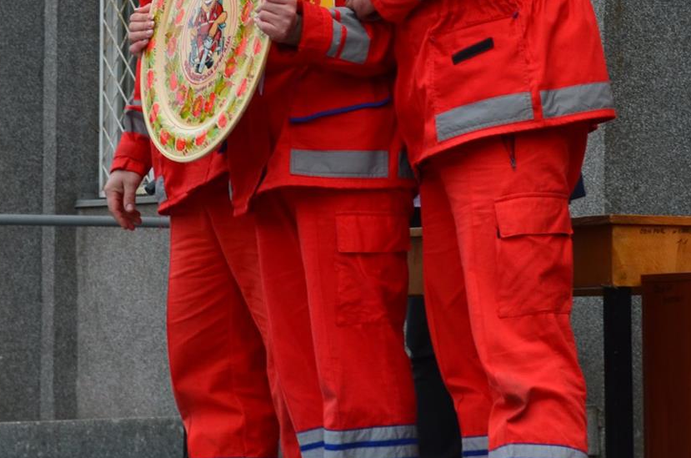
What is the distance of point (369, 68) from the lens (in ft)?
18.4

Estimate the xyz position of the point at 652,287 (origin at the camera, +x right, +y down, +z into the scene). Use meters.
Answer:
(0.71, 0.14, 5.65)

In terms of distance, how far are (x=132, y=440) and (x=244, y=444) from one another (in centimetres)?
540

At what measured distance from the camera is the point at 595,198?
1102 centimetres

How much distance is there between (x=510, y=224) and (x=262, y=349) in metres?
1.26

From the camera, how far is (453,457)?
7430mm

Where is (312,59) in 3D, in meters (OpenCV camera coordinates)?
(-0.08, -0.39, 5.53)

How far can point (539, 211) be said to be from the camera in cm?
523

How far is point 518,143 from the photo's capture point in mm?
5243

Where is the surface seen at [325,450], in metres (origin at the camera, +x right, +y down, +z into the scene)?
(-0.05, 0.51, 5.66)

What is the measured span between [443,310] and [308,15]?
0.73 m

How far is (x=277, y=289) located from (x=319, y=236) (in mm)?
283

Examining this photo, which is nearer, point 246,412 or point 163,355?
point 246,412

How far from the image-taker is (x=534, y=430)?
5187mm

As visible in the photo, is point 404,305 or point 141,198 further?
point 141,198

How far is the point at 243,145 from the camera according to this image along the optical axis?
5.85 meters

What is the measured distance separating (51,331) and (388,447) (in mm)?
10717

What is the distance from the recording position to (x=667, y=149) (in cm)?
1105

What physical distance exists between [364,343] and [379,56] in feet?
2.18

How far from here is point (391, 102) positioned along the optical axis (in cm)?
566
